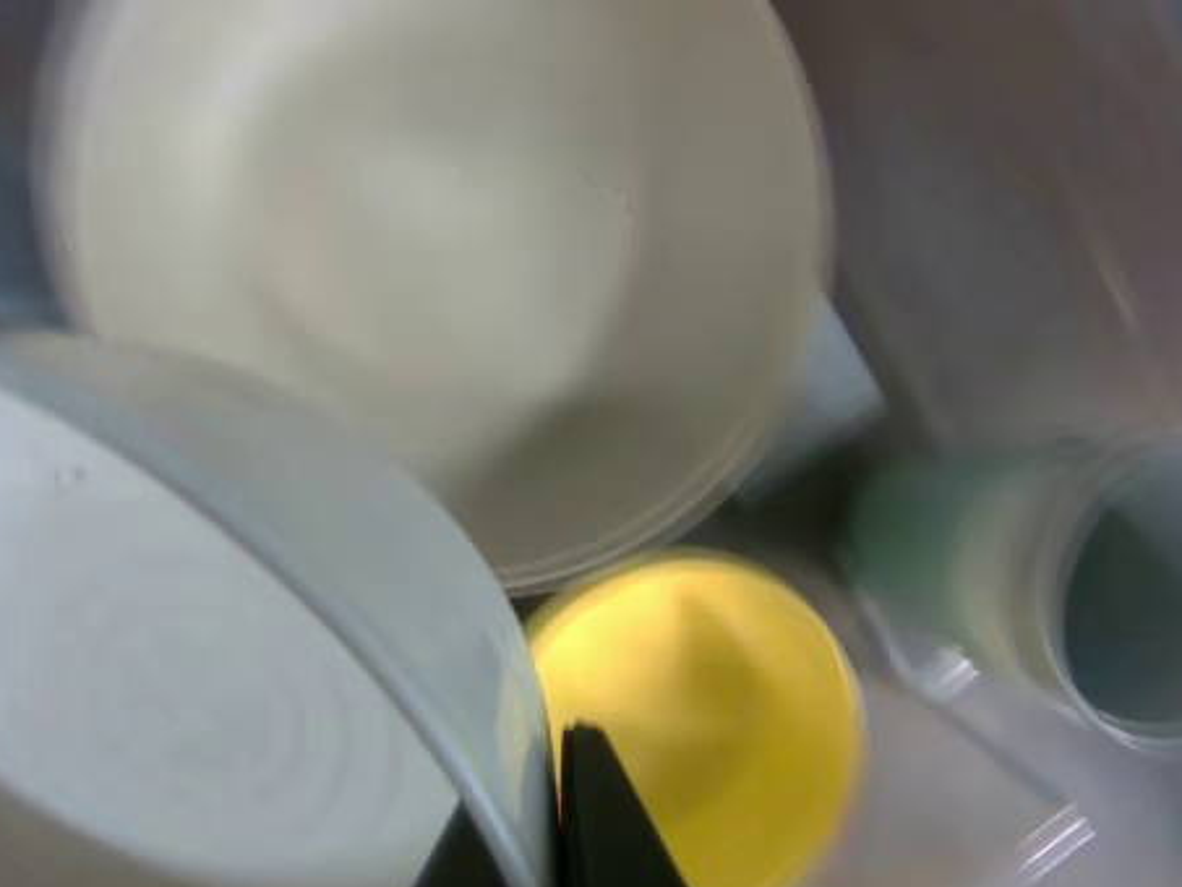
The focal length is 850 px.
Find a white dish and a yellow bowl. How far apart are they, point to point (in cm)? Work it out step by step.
White dish: pixel (447, 207), depth ~ 26.9 cm
Yellow bowl: pixel (687, 653), depth ~ 30.0 cm
Difference in the image plane ~ 16.9 cm
Depth difference = 30.0 - 26.9 = 3.1 cm
Total distance = sqrt(difference in the image plane**2 + depth difference**2) = sqrt(16.9**2 + 3.1**2) = 17.2 cm
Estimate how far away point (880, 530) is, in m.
0.289
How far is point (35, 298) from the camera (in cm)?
27.3
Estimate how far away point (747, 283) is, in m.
0.259
